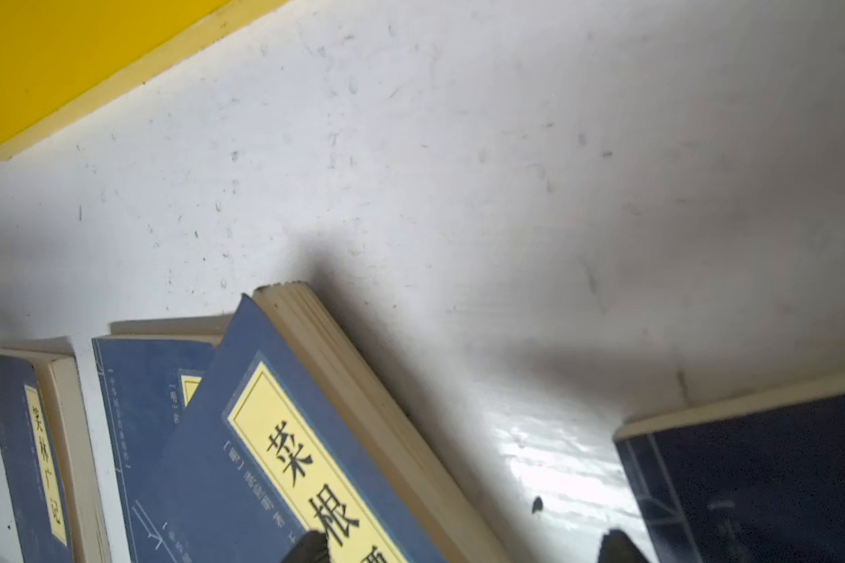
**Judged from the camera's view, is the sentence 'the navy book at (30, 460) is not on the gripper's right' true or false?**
true

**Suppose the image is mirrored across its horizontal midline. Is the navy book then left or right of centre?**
left

